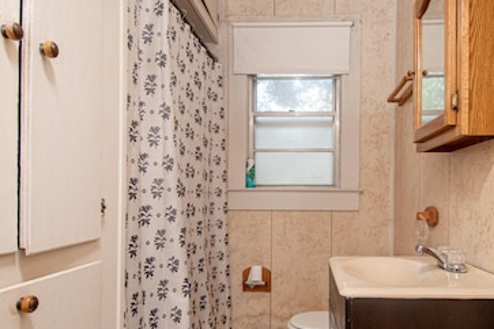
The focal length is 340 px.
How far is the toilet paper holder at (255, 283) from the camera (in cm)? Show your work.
Endpoints: (242, 279), (271, 279)
Real size ~ 20.1 cm
Size in pixels = 271 - 242 = 29 px
Distance = focal length * real size / size in pixels = 340 * 20.1 / 29 = 235.7 cm
